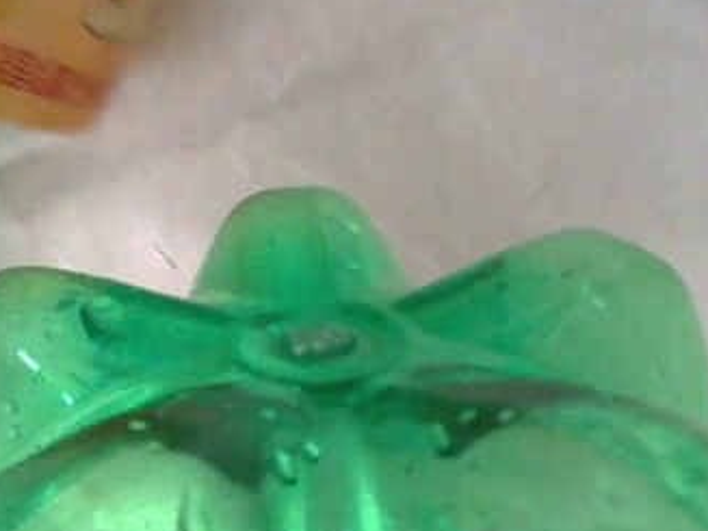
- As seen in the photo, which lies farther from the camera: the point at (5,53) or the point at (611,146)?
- Looks like the point at (611,146).
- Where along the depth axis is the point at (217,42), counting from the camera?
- 13.9 centimetres, roughly.
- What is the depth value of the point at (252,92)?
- The camera is 14.1 centimetres from the point at (252,92).
